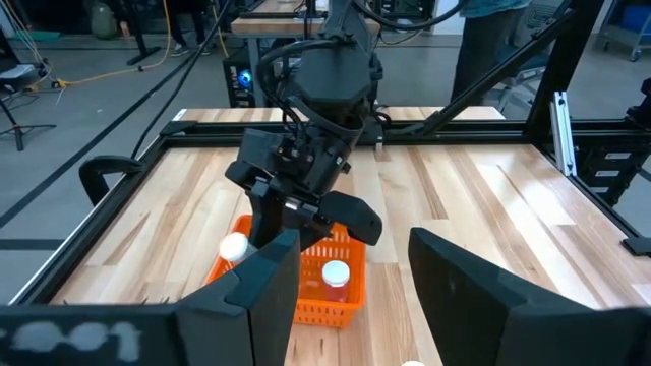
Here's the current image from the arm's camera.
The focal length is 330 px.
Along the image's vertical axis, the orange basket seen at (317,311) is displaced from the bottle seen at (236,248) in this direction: down.
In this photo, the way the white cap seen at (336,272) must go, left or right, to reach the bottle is left.
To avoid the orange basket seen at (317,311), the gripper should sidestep right.
